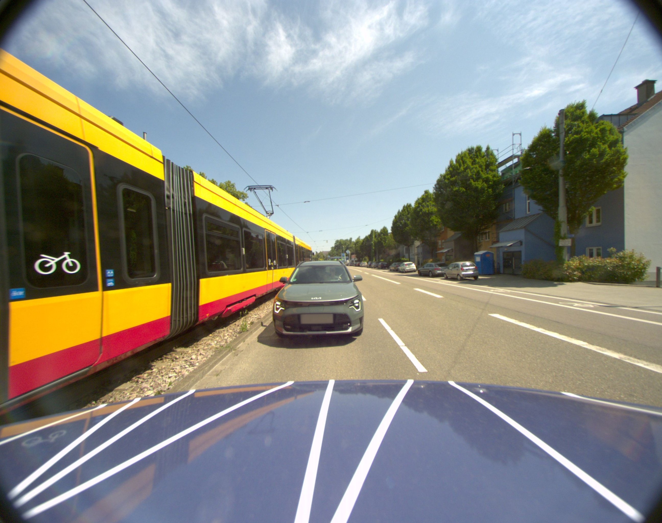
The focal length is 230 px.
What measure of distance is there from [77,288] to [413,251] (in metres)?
53.4

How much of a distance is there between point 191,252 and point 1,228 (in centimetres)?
237

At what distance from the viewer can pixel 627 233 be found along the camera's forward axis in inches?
565

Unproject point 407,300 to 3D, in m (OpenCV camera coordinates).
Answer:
(3.07, 1.48, 9.51)

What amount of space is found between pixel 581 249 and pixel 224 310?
2363cm

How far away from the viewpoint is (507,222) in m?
23.5

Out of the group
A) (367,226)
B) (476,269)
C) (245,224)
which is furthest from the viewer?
(367,226)

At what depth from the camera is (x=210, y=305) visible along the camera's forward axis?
4.88 m

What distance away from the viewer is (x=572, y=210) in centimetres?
1478

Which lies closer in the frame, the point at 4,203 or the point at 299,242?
the point at 4,203

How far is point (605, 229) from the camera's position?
50.1 ft

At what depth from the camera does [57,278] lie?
2187 mm

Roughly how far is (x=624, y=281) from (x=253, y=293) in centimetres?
2126

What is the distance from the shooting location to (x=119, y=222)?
3.19 metres

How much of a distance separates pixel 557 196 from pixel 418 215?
20.8 m

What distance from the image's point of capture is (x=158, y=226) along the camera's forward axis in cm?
362

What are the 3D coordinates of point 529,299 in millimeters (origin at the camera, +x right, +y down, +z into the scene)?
(8254, 1489, 9711)

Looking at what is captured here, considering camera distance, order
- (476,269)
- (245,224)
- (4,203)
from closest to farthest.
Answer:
(4,203)
(245,224)
(476,269)

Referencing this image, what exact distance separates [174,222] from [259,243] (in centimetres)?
432

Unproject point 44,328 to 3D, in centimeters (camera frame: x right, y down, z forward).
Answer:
(-258, 57, 208)

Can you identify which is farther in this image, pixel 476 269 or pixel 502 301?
pixel 476 269

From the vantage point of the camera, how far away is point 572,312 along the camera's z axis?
7.18 metres

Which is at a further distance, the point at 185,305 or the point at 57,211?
the point at 185,305
